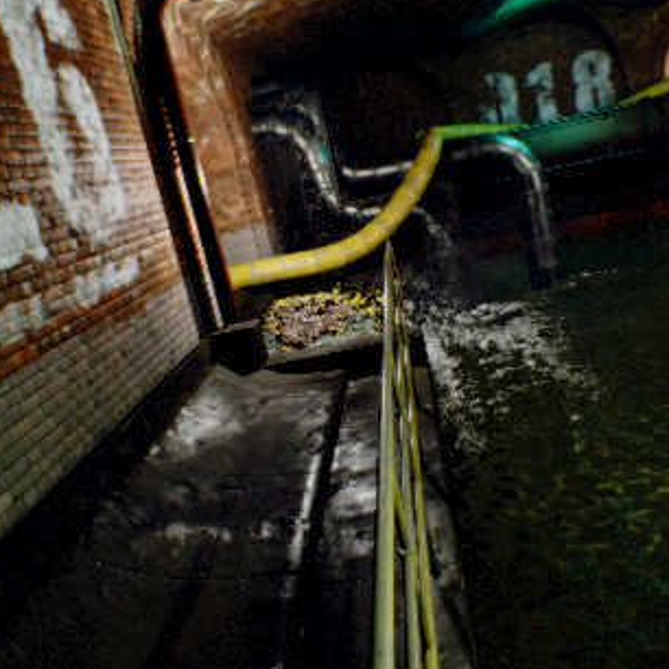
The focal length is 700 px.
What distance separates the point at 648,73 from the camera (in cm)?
1970

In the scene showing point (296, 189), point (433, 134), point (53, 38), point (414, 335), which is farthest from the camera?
point (296, 189)

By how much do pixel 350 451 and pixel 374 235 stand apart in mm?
6671

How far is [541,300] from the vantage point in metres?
14.2

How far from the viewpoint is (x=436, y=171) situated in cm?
1374

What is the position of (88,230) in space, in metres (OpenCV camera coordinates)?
(-1.88, -0.80, 5.42)

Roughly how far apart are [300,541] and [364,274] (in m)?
8.02

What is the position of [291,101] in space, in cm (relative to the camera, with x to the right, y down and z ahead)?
(-74, -415, 1237)

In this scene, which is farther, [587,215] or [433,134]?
[587,215]

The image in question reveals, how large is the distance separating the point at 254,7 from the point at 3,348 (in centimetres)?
801

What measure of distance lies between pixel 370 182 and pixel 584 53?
10.2m

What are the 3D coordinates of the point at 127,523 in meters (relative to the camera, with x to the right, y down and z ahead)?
(-1.26, 1.16, 4.37)

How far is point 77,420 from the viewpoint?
186 inches

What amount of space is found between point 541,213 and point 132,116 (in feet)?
29.9

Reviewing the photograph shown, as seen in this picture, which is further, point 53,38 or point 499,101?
point 499,101

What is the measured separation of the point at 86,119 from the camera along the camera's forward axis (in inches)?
227

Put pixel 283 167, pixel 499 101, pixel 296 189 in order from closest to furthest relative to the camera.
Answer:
pixel 283 167
pixel 296 189
pixel 499 101

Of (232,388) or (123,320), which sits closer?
(123,320)

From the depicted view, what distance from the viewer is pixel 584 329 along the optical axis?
19.6 meters

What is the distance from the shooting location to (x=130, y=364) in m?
5.70

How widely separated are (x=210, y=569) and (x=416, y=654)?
241 centimetres

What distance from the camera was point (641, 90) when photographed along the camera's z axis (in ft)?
60.6

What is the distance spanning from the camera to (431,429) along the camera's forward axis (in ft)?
18.4
